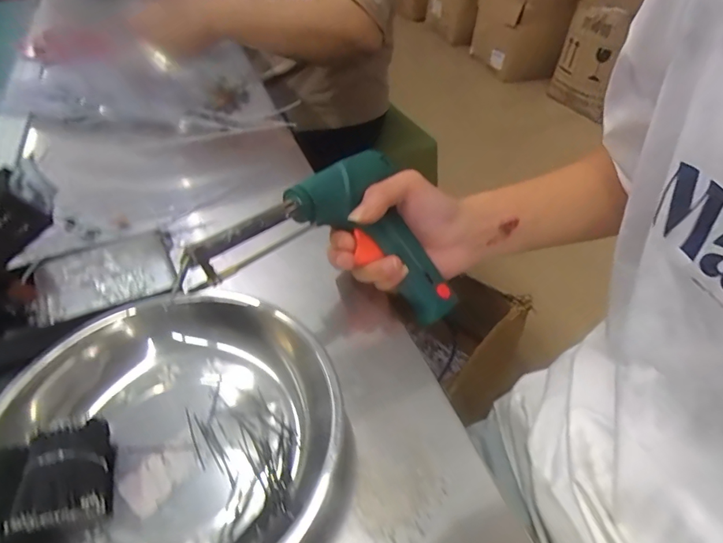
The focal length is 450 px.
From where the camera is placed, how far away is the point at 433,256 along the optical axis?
14.46 inches

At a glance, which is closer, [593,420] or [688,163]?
[688,163]

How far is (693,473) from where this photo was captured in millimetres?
270

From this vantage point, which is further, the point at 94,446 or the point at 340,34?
the point at 340,34

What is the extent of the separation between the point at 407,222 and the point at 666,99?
179 millimetres

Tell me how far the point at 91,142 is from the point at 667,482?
62.2 cm

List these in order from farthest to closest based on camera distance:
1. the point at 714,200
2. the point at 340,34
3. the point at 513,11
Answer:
the point at 513,11 → the point at 340,34 → the point at 714,200

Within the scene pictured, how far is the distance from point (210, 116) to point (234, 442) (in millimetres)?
445

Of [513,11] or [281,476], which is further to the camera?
[513,11]

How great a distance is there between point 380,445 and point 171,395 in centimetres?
28.7

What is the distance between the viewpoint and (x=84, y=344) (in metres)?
0.29

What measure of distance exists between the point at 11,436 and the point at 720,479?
40.8 centimetres

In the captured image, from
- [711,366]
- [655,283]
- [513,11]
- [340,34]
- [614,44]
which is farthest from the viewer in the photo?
[513,11]

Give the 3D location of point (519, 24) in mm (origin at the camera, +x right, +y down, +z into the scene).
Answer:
(727, -1136, 2075)

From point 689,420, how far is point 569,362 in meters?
0.15

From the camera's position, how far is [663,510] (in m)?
0.28

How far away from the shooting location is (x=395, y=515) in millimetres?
500

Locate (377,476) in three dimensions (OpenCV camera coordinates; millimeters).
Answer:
(19, 231, 509)

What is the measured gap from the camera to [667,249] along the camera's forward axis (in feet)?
0.83

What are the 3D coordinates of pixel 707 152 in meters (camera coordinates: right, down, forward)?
(0.169, -0.058, 0.221)

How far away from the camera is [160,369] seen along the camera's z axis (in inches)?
12.17

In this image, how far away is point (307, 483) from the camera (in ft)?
0.85

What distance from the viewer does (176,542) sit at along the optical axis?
0.24 metres
